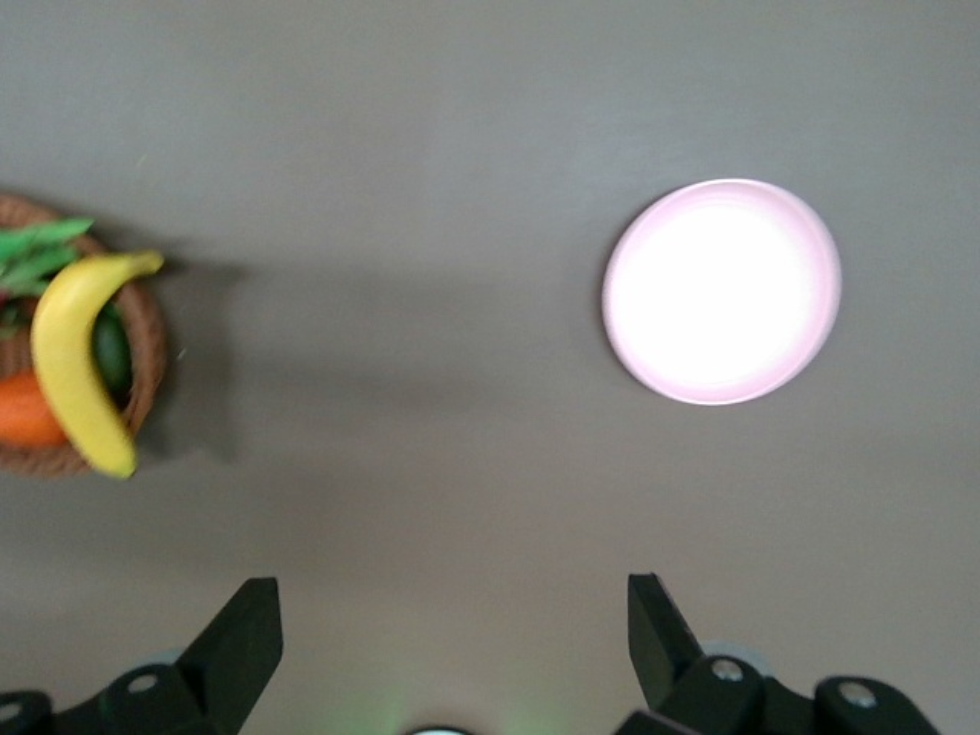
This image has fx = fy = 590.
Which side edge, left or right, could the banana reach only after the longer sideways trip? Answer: right
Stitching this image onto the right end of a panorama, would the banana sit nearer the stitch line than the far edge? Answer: yes
